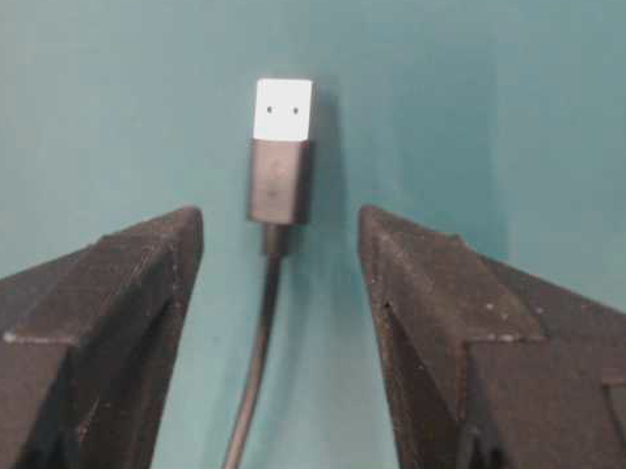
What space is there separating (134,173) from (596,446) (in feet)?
0.46

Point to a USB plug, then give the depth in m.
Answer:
(284,147), 0.176 m

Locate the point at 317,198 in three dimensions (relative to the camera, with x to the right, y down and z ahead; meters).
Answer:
(0.001, -0.008, 0.191)

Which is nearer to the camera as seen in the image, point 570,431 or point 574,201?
point 570,431

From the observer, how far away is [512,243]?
19.1cm

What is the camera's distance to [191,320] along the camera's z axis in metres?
0.19

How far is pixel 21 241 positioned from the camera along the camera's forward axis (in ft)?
0.63

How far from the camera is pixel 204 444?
19.8 cm

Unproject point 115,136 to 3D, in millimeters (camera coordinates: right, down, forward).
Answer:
(-44, -22, 189)

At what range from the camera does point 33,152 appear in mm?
189

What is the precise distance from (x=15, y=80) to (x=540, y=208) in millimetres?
121

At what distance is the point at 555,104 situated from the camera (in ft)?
0.62

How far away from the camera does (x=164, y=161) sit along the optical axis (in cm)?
19.0

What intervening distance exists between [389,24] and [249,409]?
90mm

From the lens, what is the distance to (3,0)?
0.611ft

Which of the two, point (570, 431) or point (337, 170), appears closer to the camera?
point (570, 431)

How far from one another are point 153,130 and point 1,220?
0.04 m
